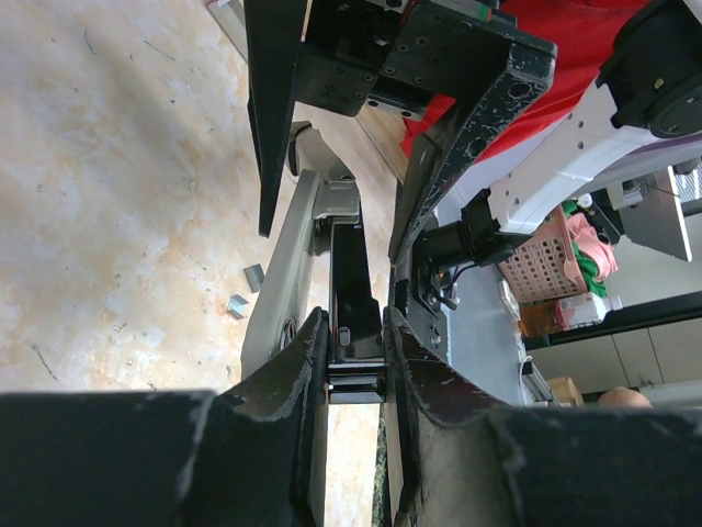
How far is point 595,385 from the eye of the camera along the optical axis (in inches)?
146.31

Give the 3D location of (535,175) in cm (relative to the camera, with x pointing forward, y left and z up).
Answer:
(45.8, -19.2, 9.6)

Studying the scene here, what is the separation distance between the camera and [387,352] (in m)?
0.102

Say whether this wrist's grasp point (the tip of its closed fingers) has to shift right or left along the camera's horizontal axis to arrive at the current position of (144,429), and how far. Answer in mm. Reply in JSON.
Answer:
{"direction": "left", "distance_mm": 17}

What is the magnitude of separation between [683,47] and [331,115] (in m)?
0.339

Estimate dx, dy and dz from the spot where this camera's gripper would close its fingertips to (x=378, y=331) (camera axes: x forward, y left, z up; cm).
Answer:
(-1.1, -0.6, -0.2)

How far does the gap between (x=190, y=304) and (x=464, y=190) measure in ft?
2.558

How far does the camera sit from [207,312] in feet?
0.905

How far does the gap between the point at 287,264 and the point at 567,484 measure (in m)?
0.133

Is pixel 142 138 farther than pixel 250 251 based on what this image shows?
No

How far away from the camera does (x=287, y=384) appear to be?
8.3cm

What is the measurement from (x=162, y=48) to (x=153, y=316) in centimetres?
19.8

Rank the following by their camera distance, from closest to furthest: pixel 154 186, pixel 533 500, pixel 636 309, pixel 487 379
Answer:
pixel 533 500, pixel 154 186, pixel 487 379, pixel 636 309

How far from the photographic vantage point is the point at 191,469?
3.1 cm

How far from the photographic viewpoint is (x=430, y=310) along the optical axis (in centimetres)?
58.0

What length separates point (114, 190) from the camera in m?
0.243

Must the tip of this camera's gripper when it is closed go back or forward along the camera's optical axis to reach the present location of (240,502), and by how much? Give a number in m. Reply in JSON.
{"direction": "back", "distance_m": 0.108}

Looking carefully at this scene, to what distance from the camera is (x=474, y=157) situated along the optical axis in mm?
199

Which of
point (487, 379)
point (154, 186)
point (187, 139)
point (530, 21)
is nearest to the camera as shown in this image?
point (154, 186)

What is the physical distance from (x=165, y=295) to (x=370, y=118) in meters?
0.410

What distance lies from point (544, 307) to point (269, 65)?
1013mm

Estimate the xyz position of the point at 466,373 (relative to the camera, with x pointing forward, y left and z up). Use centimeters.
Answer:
(63.9, -16.4, -16.3)

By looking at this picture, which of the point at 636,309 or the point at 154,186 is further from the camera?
the point at 636,309

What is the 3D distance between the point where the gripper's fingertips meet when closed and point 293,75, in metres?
0.101

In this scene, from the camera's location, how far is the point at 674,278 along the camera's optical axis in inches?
145.00

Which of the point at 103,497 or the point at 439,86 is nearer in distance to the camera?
the point at 103,497

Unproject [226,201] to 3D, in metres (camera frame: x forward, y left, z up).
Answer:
(0.319, 0.097, 0.047)
